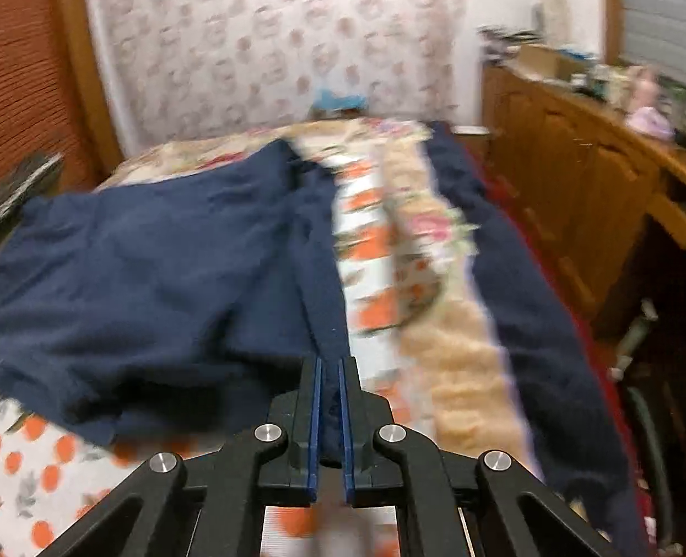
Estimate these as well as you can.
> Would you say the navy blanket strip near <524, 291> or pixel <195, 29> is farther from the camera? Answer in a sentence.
I'd go with pixel <195, 29>.
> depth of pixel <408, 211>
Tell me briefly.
Maybe 81.0 cm.
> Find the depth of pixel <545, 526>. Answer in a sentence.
I'd say 4.7 cm.
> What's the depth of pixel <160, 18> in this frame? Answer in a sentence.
That's 144.3 cm.
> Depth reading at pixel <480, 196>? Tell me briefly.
Close to 83.3 cm.
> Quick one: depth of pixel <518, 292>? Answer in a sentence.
The depth is 56.9 cm.
